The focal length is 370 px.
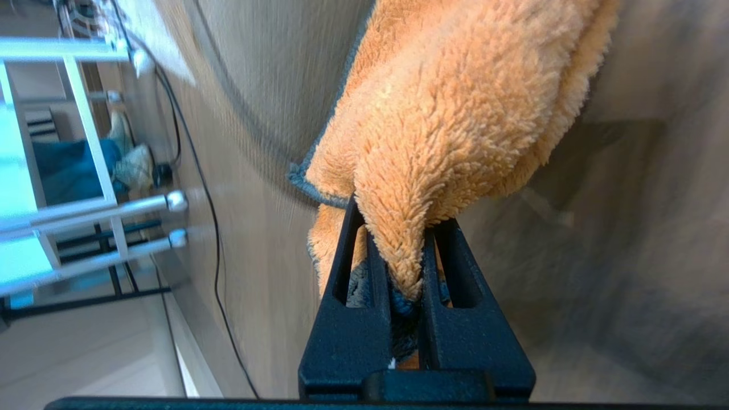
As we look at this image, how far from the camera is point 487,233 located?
0.245 m

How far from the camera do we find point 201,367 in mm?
1379

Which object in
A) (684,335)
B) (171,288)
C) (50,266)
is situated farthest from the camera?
(171,288)

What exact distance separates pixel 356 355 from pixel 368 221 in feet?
0.115

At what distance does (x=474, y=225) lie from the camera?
0.252 metres

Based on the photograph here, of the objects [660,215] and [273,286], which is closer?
[660,215]

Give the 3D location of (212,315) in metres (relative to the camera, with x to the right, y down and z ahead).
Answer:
(-0.428, 0.301, 1.033)

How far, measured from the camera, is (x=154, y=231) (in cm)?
140.8

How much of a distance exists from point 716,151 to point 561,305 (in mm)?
110

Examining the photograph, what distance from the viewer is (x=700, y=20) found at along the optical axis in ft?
0.468

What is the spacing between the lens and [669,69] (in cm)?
15.3

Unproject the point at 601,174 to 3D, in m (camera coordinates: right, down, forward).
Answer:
(0.119, -0.017, 0.183)

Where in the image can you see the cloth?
[456, 97]

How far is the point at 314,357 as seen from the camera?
2.88 inches

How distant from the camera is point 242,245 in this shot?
686mm

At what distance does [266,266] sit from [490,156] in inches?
22.16

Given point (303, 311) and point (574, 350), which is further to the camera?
point (303, 311)

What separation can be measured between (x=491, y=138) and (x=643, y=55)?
124mm
